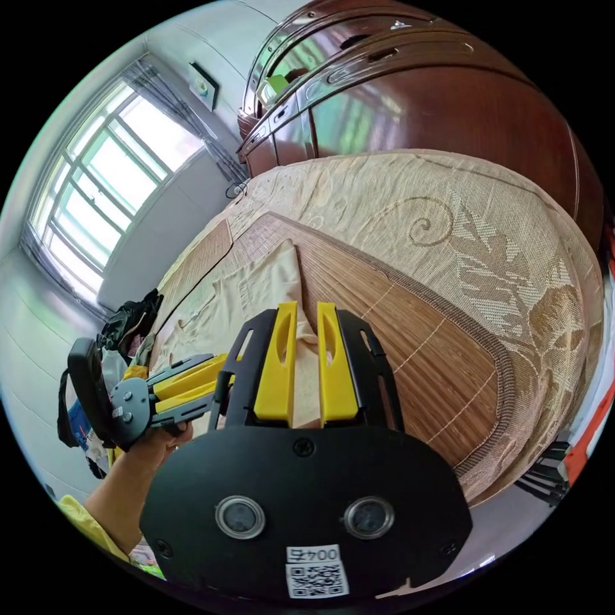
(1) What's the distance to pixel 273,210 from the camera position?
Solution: 24.9 in.
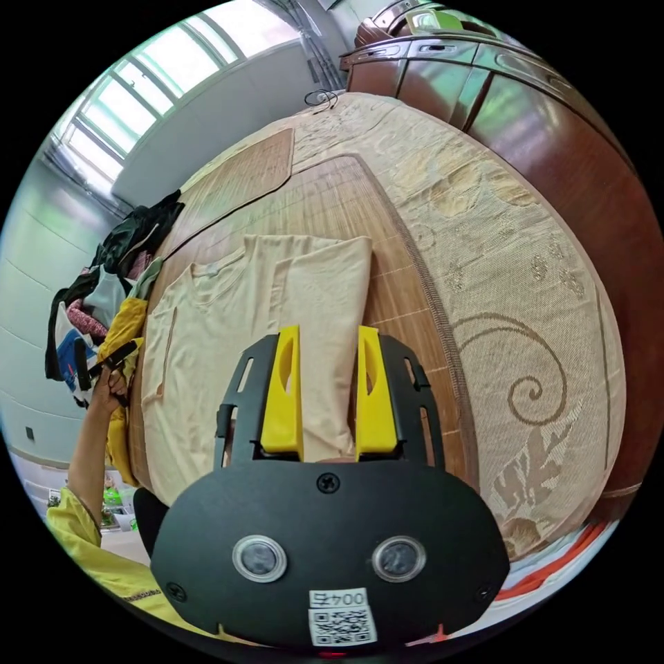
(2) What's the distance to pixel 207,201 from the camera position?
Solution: 24.0 in.
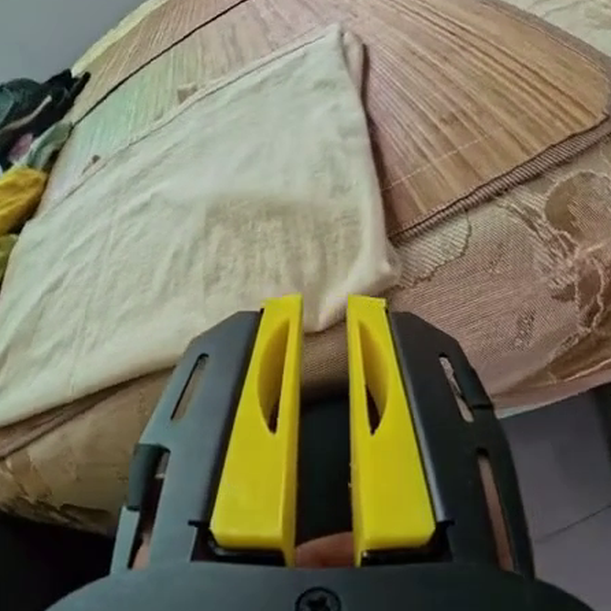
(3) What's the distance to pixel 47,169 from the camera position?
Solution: 31.7 in.
